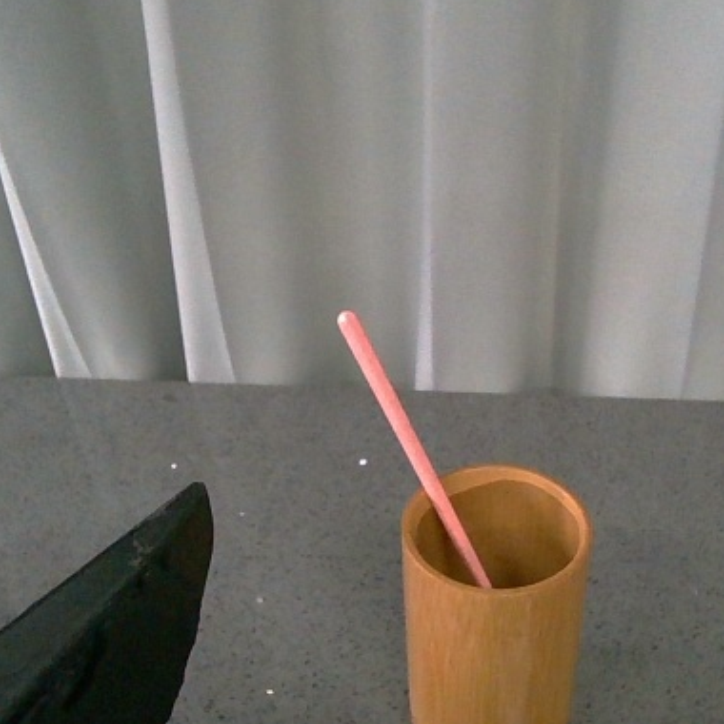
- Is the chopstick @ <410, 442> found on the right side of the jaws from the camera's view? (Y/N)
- N
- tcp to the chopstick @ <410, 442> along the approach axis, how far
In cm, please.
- 19.0 cm
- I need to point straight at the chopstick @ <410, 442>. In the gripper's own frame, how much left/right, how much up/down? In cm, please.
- left: 2.5 cm / down: 13.9 cm
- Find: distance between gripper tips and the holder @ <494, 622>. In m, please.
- 0.217 m
